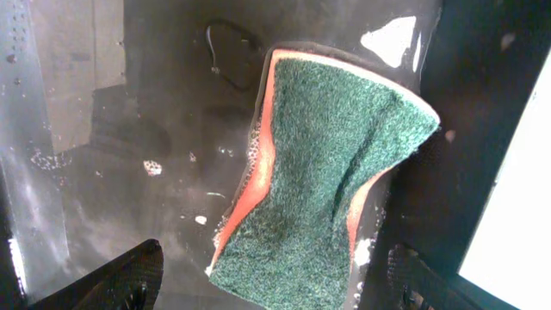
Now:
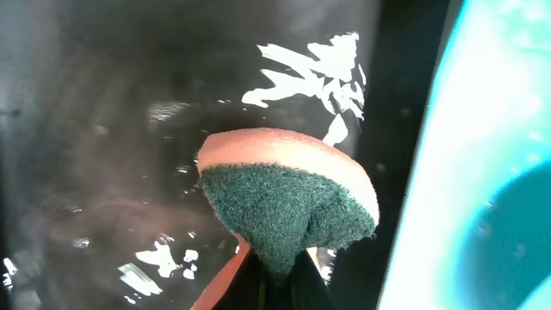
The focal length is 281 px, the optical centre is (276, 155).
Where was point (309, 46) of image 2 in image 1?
out of view
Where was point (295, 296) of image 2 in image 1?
on the gripper
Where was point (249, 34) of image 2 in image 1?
out of view
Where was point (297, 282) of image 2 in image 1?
on the gripper
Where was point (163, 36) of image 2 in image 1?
out of view
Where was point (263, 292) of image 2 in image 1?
on the gripper
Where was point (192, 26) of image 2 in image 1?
out of view
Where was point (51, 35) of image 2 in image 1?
out of view
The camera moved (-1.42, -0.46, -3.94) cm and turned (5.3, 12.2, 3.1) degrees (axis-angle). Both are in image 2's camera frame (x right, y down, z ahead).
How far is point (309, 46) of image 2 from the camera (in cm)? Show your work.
Same point in image 1: out of view, so can't triangulate
Depth by eye ≈ 13.8 cm
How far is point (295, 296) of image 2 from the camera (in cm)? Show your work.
Same point in image 1: it moves with the camera, so can't triangulate
Depth by eye ≈ 6.2 cm
